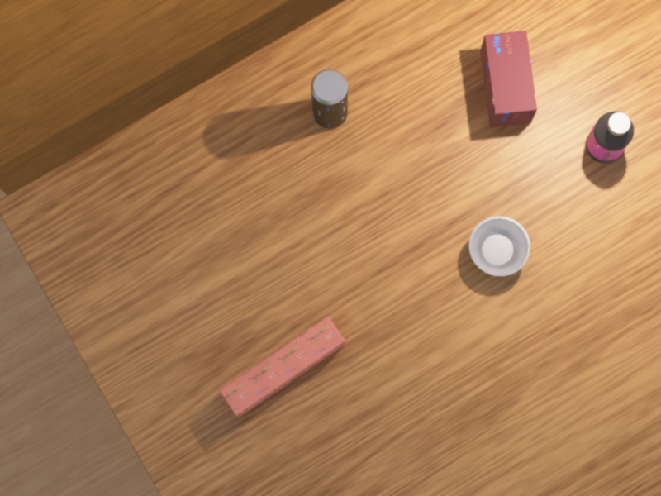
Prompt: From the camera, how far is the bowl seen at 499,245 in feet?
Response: Approximately 6.6 ft.

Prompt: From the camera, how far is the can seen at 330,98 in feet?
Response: Approximately 6.3 ft.

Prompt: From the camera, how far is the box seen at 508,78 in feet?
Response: Approximately 6.6 ft.

